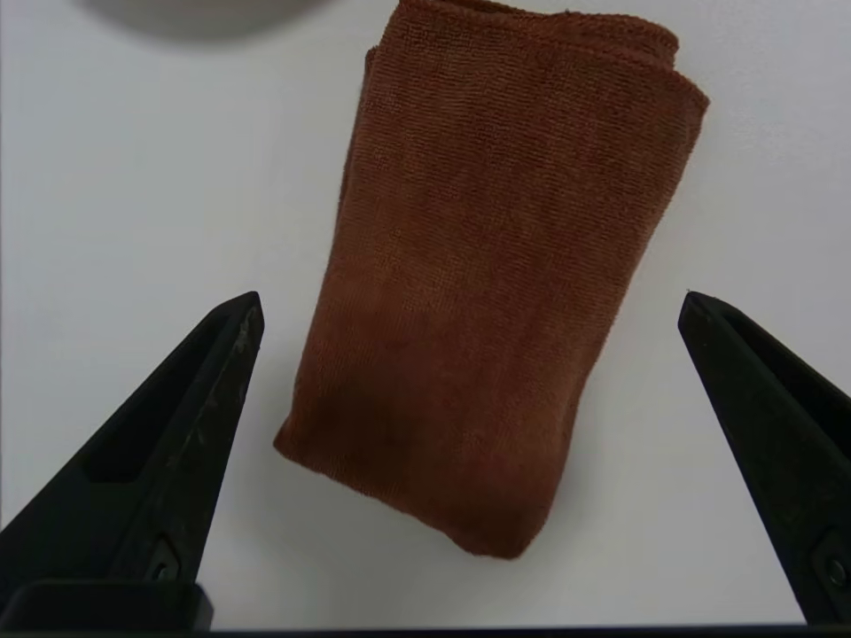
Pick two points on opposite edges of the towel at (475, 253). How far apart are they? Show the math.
Physical size: about 9.3 cm
Edge pixels: (339, 200), (618, 310)
Size in the image = sqrt((618 - 339)^2 + (310 - 200)^2) = 300 px
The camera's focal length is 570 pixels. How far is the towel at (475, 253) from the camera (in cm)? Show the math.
Depth = focal length * physical size / size in the image = 570 * 9.3 / 300 = 17.7 cm
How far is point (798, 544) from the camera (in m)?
0.09
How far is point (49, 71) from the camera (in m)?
0.25
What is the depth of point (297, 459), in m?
0.20
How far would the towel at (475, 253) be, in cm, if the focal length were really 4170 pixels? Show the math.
Depth = focal length * physical size / size in the image = 4170 * 9.3 / 300 = 129.3 cm
